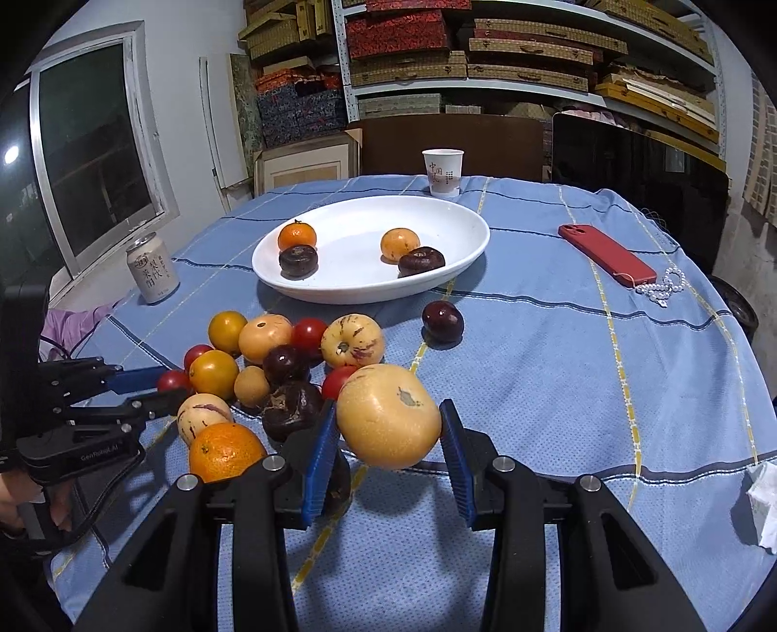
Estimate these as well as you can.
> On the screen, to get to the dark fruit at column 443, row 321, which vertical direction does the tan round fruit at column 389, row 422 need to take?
up
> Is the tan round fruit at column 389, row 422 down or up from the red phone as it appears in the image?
down
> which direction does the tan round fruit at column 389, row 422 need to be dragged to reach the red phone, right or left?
right
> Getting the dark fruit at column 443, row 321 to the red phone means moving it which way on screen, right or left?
right
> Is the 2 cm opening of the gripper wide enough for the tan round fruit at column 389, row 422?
no
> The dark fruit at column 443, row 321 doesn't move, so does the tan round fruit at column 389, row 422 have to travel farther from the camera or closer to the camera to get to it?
farther
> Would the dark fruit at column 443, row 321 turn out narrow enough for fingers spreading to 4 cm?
yes
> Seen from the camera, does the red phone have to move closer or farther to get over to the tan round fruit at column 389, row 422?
closer
